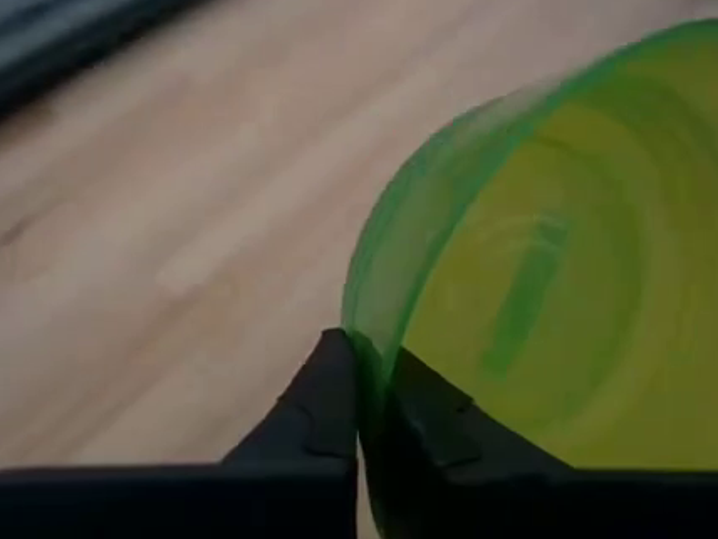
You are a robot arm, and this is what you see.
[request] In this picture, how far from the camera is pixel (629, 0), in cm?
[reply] I'd say 42.2 cm.
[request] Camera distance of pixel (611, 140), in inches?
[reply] 5.6 in or so.
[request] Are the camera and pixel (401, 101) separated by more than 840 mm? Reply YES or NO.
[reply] NO.
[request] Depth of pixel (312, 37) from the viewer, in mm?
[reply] Its depth is about 358 mm.
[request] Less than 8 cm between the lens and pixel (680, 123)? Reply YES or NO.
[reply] NO.
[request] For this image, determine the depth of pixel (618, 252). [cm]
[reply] Somewhere near 15.5 cm.
